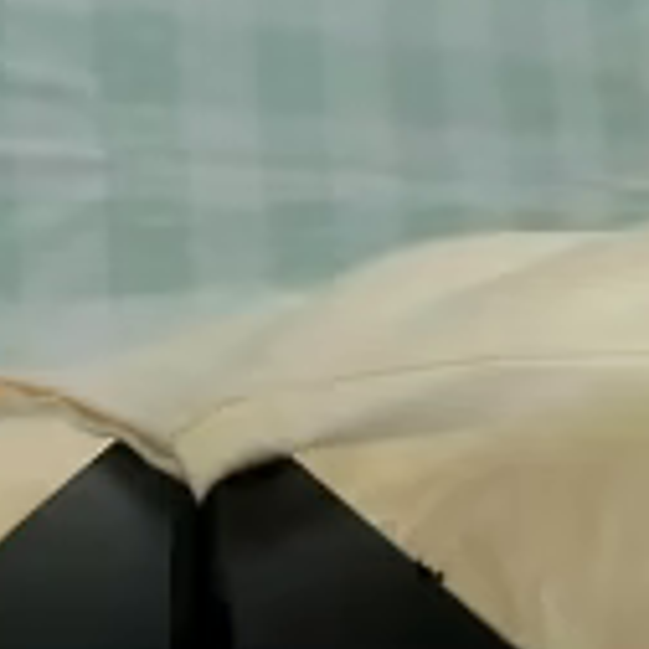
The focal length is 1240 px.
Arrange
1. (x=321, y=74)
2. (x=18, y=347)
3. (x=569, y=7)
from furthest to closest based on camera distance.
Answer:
(x=569, y=7) > (x=321, y=74) > (x=18, y=347)

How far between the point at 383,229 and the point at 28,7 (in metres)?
0.190

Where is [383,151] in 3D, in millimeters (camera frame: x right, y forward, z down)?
(27, 571, -80)

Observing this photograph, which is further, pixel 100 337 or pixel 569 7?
pixel 569 7

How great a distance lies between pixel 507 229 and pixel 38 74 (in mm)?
256

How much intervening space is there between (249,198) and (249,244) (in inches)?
0.79

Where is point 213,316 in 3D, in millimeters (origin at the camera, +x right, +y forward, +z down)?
(-45, 501, -3)

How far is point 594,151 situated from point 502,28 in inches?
3.38

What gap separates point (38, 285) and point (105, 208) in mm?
44

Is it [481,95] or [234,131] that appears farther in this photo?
[481,95]

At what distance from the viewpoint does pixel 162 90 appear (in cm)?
49.9

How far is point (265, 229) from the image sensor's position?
523mm

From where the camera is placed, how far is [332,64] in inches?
21.96

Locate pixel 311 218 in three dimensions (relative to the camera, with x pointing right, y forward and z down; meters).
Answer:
(-0.006, 0.539, -0.046)

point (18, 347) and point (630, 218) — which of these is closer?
point (18, 347)

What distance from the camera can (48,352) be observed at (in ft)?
1.484

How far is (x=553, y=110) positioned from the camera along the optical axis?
0.650m

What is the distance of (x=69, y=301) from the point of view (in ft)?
1.509

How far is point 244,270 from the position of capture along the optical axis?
0.513 metres

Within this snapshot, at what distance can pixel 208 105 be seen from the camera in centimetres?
51.2

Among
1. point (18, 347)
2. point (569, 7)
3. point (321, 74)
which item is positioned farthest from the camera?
point (569, 7)

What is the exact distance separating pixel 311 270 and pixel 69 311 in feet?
0.392

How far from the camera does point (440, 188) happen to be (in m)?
0.590
